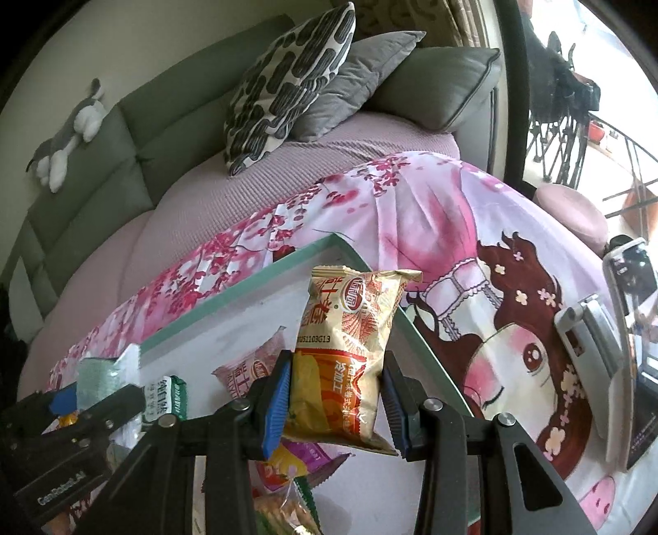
Operator: How far does the camera sit from the spot at pixel (248, 307)? Roughly is fine.
Robot: approx. 9 inches
Operator: How far does the camera sit from the spot at pixel (209, 107)? Roughly is fine.
Robot: approx. 24 inches
Operator: How far does the camera sit from the spot at pixel (230, 259)? Roughly is fine.
Robot: approx. 11 inches
Operator: How far does the camera sit from the spot at pixel (319, 228)? Roughly is fine.
Robot: approx. 11 inches
Operator: How far does the camera sit from the spot at pixel (269, 138)? Roughly is fine.
Robot: approx. 16 inches
